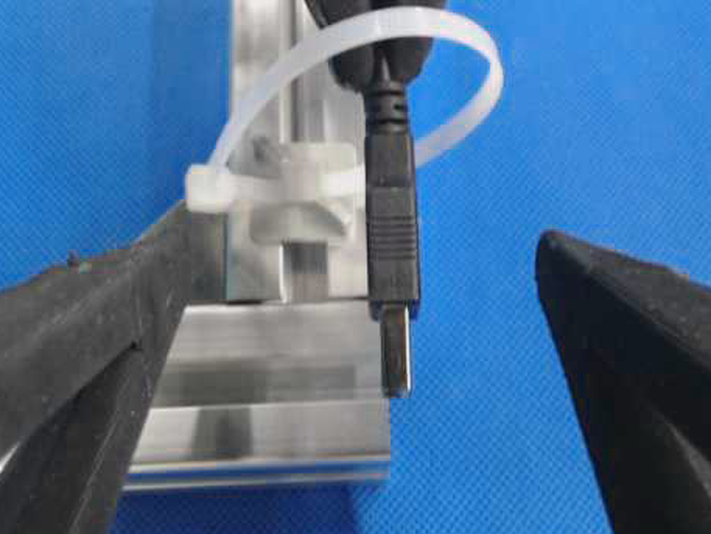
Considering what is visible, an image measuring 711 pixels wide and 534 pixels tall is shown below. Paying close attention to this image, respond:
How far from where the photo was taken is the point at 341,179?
0.610 ft

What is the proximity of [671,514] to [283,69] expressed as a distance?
0.080 meters

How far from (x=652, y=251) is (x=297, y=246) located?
0.084 metres

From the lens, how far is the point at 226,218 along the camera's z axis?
0.620 ft

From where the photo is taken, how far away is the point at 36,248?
0.218 meters

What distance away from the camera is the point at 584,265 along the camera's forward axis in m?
0.129

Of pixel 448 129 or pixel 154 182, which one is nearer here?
pixel 448 129

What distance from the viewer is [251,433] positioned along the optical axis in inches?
6.93

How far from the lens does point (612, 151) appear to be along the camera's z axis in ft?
0.757

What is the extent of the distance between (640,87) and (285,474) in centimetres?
12.7

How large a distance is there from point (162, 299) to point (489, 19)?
0.447ft

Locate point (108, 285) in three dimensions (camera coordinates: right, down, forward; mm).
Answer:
(-29, 2, 117)

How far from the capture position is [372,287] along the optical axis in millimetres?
147

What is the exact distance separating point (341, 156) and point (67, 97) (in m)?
0.079

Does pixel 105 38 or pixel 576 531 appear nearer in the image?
pixel 576 531

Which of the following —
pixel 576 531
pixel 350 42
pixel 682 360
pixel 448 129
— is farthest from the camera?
pixel 576 531

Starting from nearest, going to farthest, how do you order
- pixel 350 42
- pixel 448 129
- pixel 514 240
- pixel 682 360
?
pixel 682 360 < pixel 350 42 < pixel 448 129 < pixel 514 240

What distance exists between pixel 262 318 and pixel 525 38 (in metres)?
0.106

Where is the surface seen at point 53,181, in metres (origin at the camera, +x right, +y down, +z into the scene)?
(-0.069, -0.019, 0.224)

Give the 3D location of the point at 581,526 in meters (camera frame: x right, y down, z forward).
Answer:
(0.045, 0.052, 0.199)

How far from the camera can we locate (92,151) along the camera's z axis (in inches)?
8.93

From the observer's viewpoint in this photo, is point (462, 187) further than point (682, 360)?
Yes

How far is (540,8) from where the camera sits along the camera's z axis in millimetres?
245
